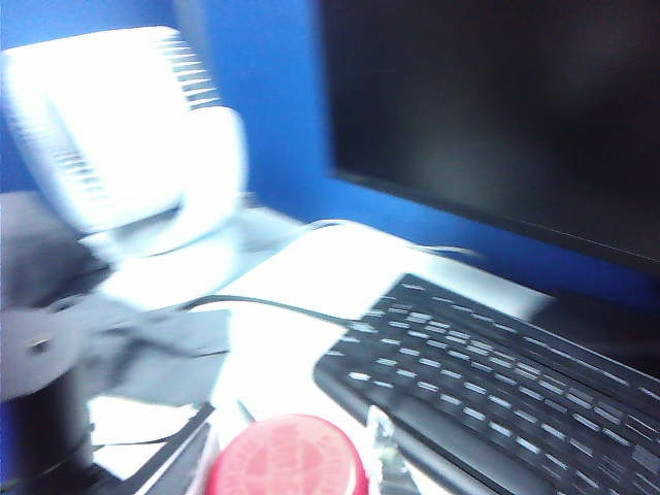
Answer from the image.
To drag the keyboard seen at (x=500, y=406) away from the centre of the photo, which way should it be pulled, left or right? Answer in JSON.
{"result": "right"}
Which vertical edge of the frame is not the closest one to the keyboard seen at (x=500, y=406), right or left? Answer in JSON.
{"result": "left"}
